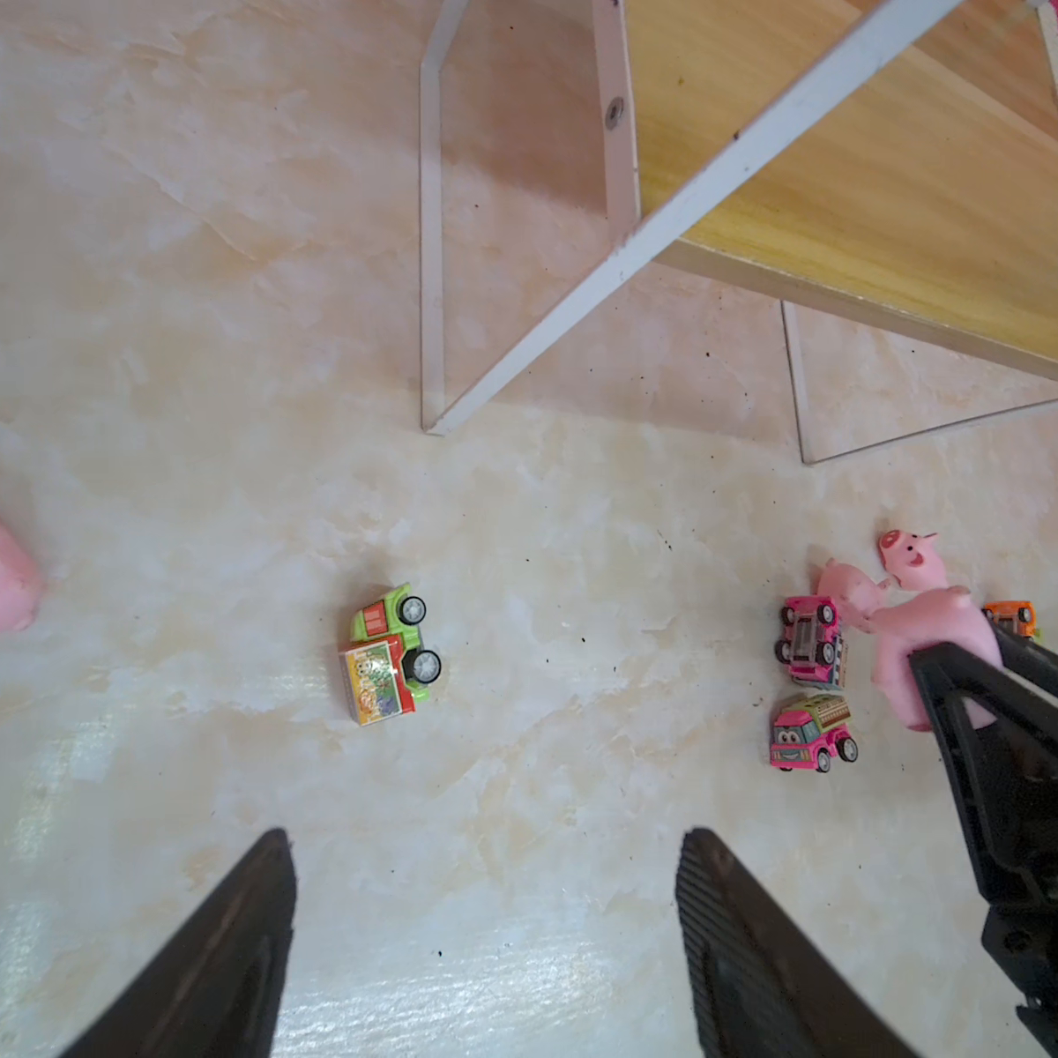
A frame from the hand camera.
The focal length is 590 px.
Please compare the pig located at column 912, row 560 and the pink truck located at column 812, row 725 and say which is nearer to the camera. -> pink truck
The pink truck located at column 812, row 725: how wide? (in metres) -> 0.045
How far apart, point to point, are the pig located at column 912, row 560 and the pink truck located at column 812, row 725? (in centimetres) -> 16.0
